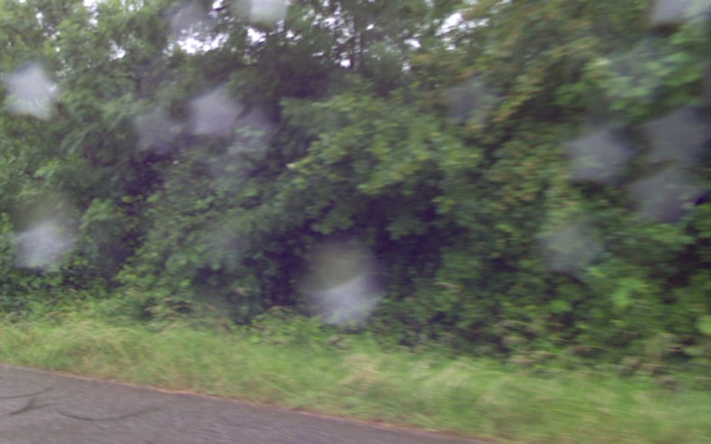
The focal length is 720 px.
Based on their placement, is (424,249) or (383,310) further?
(424,249)

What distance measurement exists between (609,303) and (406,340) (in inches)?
87.8

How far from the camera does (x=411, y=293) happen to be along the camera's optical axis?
8928 millimetres

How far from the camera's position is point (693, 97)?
824cm

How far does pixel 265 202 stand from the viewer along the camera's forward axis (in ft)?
29.5

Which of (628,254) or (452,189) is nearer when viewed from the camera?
(628,254)

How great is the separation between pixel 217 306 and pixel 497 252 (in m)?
3.43

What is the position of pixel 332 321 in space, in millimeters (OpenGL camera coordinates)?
(-309, -1204, -9111)

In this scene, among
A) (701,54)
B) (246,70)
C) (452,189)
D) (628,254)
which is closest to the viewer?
(701,54)

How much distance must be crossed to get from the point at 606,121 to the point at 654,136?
2.85 ft

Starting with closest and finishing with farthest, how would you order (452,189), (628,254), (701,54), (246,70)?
(701,54) → (628,254) → (452,189) → (246,70)

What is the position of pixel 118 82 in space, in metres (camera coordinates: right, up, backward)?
(-3.19, 1.84, -9.38)

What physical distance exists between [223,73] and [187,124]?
1917mm

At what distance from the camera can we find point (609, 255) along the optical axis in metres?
7.66

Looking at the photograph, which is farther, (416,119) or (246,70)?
(246,70)

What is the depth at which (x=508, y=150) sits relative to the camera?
25.8 feet

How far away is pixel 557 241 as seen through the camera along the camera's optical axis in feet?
25.3

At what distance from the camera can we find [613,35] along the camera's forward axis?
7.94 m

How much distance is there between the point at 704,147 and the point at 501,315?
254 cm

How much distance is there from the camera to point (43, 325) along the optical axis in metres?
8.43

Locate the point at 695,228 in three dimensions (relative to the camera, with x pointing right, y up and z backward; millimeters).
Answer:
(2927, -65, -7058)

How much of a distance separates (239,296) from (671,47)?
5.56 metres

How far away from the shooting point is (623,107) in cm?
872
